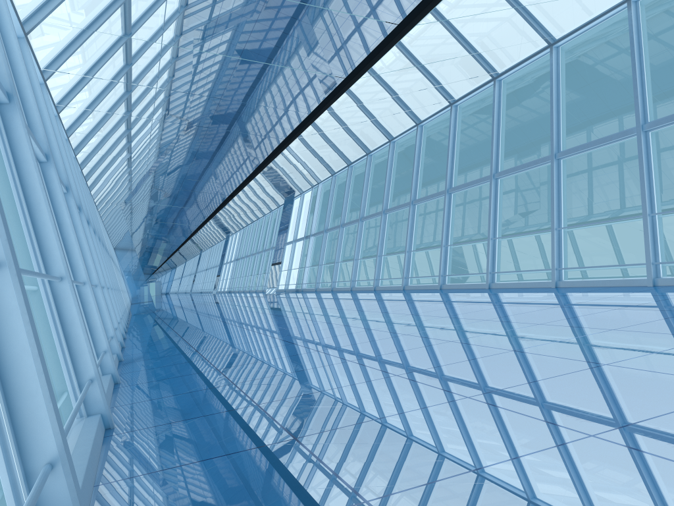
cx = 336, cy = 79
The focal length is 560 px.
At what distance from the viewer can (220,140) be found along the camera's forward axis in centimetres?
1269

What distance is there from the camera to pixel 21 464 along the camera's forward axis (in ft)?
5.83

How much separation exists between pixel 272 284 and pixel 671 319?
71.7 feet

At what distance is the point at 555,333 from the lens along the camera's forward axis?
16.1 feet

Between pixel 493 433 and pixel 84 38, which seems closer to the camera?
pixel 493 433

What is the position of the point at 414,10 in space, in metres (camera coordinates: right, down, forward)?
(0.96, -0.86, 6.95)

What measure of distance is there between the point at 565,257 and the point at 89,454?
151 feet

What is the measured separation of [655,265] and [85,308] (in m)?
7.32

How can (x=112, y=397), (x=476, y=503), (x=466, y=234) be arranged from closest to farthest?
(x=476, y=503) → (x=112, y=397) → (x=466, y=234)

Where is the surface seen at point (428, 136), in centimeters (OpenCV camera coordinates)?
(703, 435, 4264)

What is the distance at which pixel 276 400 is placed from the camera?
3704 millimetres

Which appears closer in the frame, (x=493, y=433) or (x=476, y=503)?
(x=476, y=503)

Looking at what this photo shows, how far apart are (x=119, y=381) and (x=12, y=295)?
160 inches

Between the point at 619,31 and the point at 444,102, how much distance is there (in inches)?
1844

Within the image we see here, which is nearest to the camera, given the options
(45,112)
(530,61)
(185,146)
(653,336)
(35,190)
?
(35,190)

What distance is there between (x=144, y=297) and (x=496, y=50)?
1833 cm

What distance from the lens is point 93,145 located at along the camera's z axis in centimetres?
1385

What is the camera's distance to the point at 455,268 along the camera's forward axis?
36876 millimetres

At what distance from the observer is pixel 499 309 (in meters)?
7.21

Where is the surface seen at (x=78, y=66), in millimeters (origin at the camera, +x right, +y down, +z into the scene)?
(-4172, -209, 9000)

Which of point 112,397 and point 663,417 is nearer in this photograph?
point 663,417

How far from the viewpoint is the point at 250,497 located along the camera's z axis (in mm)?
2115

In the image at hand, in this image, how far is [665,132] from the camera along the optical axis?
50.6m
